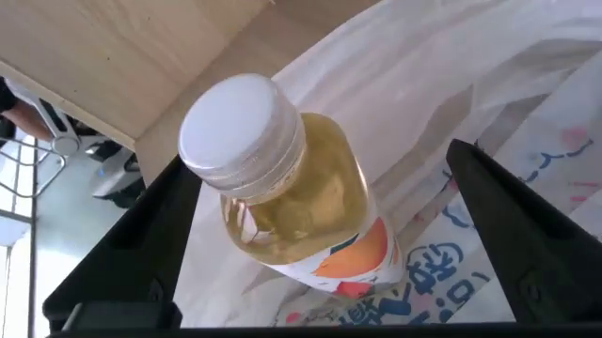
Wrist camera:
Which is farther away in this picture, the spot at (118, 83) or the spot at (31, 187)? spot at (31, 187)
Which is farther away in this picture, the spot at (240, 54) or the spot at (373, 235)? spot at (240, 54)
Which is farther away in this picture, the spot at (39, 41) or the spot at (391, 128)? spot at (39, 41)
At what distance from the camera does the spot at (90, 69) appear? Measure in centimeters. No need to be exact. 43
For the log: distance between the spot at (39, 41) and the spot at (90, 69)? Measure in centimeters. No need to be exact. 6
